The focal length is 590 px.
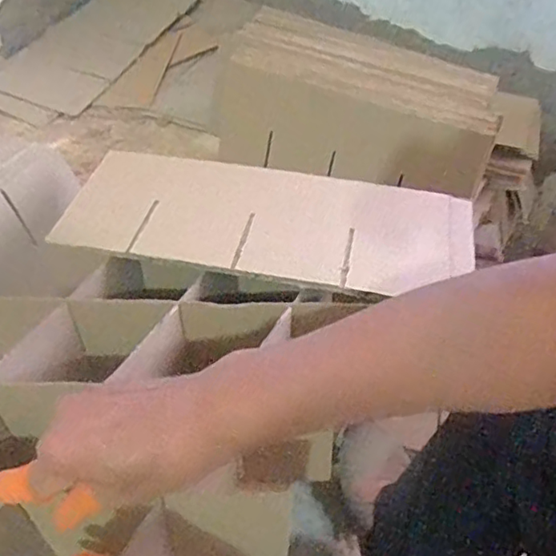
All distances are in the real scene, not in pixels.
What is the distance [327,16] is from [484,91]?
1.505ft

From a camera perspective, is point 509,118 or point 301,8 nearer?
point 509,118

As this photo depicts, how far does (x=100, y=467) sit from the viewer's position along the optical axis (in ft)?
0.934

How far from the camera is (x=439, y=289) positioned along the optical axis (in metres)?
0.303

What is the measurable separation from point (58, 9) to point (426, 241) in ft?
2.578

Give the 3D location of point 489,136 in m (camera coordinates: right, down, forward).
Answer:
(0.218, -0.145, 0.608)

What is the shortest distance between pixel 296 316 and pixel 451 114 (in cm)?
31.4

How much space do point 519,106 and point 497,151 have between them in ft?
0.434

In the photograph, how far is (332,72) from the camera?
0.674 meters

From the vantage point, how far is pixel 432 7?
0.911m

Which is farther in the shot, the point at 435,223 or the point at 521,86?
the point at 521,86

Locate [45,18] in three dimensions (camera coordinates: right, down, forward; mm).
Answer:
(-370, -414, 940)

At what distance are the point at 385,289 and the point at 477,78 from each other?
352mm

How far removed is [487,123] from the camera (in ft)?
2.012

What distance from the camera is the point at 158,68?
0.900 meters

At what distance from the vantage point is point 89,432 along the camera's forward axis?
0.951 ft

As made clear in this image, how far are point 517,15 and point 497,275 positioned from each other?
2.305 feet

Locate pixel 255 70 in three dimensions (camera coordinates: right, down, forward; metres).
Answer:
(-0.027, -0.243, 0.691)

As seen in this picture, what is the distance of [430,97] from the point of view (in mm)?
645

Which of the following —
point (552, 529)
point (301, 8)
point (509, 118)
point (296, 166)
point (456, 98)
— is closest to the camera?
point (552, 529)

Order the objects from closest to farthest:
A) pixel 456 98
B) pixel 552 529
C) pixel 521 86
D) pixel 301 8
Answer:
pixel 552 529
pixel 456 98
pixel 521 86
pixel 301 8

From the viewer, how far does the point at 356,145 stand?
2.234 feet
